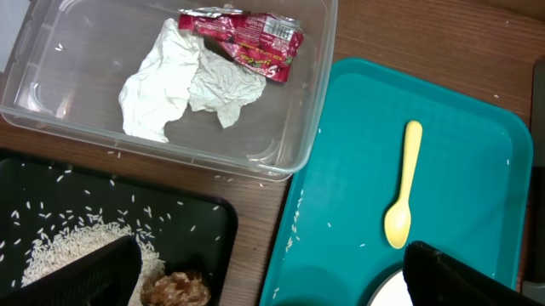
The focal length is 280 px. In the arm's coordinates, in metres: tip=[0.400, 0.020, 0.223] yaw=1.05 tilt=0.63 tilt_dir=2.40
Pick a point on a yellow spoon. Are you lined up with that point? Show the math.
Yellow spoon: at (398, 215)
Spot straight below the gripper: (240, 213)
Error right in the image: about 0.186 m
Error up in the image: about -0.001 m
Image right, in the arm's axes = (cos(yaw), sin(yaw)) = (cos(1.05), sin(1.05)) = (0.498, 0.867)
Image up, in the arm's axes = (-sin(yaw), cos(yaw)) = (-0.867, 0.498)
Move = error right * image right + error up * image up = 0.186 * (0.498, 0.867) + (-0.001) * (-0.867, 0.498) = (0.093, 0.161) m
Target = tip + move = (0.400, 0.020) + (0.093, 0.161) = (0.493, 0.181) m
Length of the move = sqrt(0.093^2 + 0.161^2) = 0.186 m
Lined up (within 0.02 m)? 0.186 >= 0.02, so no
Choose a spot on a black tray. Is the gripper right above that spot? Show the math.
Black tray: at (190, 250)
Spot straight below the gripper: (240, 213)
Error right in the image: about -0.054 m
Error up in the image: about -0.040 m
Image right, in the arm's axes = (cos(yaw), sin(yaw)) = (cos(1.05), sin(1.05)) = (0.498, 0.867)
Image up, in the arm's axes = (-sin(yaw), cos(yaw)) = (-0.867, 0.498)
Move = error right * image right + error up * image up = -0.054 * (0.498, 0.867) + (-0.040) * (-0.867, 0.498) = (0.008, -0.067) m
Target = tip + move = (0.400, 0.020) + (0.008, -0.067) = (0.408, -0.047) m
Length of the move = sqrt(0.008^2 + (-0.067)^2) = 0.067 m
Lined up (within 0.02 m)? 0.067 >= 0.02, so no
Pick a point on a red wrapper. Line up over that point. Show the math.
Red wrapper: at (260, 37)
Spot straight below the gripper: (240, 213)
Error right in the image: about 0.015 m
Error up in the image: about 0.199 m
Image right, in the arm's axes = (cos(yaw), sin(yaw)) = (cos(1.05), sin(1.05)) = (0.498, 0.867)
Image up, in the arm's axes = (-sin(yaw), cos(yaw)) = (-0.867, 0.498)
Move = error right * image right + error up * image up = 0.015 * (0.498, 0.867) + 0.199 * (-0.867, 0.498) = (-0.165, 0.112) m
Target = tip + move = (0.400, 0.020) + (-0.165, 0.112) = (0.235, 0.132) m
Length of the move = sqrt((-0.165)^2 + 0.112^2) = 0.199 m
Lined up to begin with (within 0.02 m)? 0.199 >= 0.02, so no
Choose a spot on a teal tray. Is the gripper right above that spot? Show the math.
Teal tray: at (339, 260)
Spot straight below the gripper: (240, 213)
Error right in the image: about 0.116 m
Error up in the image: about -0.054 m
Image right, in the arm's axes = (cos(yaw), sin(yaw)) = (cos(1.05), sin(1.05)) = (0.498, 0.867)
Image up, in the arm's axes = (-sin(yaw), cos(yaw)) = (-0.867, 0.498)
Move = error right * image right + error up * image up = 0.116 * (0.498, 0.867) + (-0.054) * (-0.867, 0.498) = (0.105, 0.074) m
Target = tip + move = (0.400, 0.020) + (0.105, 0.074) = (0.505, 0.094) m
Length of the move = sqrt(0.105^2 + 0.074^2) = 0.128 m
Lined up (within 0.02 m)? 0.128 >= 0.02, so no
